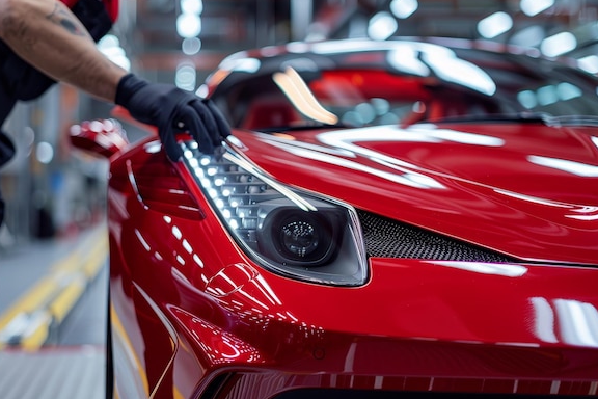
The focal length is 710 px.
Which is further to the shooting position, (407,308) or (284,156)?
(284,156)

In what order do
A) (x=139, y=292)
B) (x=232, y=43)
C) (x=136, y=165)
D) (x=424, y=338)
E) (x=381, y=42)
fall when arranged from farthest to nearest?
(x=232, y=43) → (x=381, y=42) → (x=136, y=165) → (x=139, y=292) → (x=424, y=338)

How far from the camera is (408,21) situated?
11412mm

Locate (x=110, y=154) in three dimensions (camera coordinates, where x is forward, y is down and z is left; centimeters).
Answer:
(202, -13, 54)

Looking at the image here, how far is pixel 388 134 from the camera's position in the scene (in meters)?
1.65

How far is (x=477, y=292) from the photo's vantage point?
108 centimetres

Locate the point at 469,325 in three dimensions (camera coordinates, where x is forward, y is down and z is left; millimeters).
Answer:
(1038, 184, -249)

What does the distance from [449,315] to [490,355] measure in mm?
81

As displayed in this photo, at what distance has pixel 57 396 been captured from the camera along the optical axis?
2466 mm

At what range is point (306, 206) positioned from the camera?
1.23 m

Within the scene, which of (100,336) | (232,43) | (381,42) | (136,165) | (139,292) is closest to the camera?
(139,292)

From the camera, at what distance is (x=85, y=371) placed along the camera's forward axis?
2767 millimetres

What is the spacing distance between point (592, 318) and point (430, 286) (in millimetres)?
239

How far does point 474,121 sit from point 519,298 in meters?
0.92

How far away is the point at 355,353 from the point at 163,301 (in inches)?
14.0

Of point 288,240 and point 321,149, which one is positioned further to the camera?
point 321,149

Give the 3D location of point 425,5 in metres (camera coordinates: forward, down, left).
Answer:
(10.83, -2.96, -1.93)

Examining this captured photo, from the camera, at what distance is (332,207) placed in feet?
4.02

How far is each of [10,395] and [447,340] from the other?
1928 mm

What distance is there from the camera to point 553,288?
3.57 feet

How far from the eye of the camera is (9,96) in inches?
70.4

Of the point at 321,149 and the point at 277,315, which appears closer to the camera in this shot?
the point at 277,315

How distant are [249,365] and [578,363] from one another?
48cm
